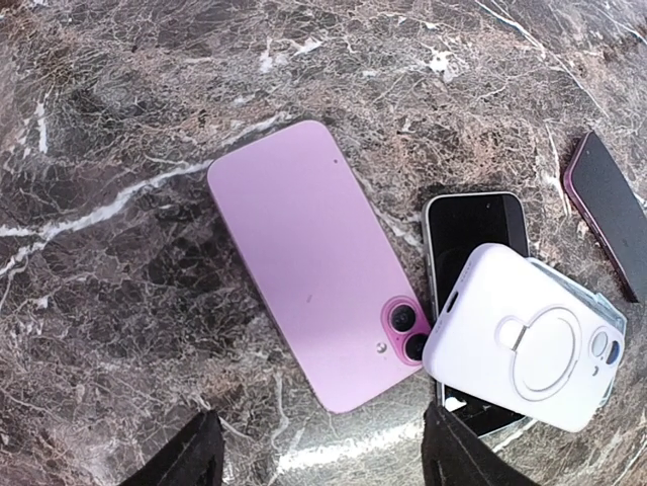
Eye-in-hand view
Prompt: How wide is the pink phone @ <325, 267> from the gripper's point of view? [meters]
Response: 0.069 m

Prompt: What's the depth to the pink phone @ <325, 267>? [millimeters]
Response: 170 mm

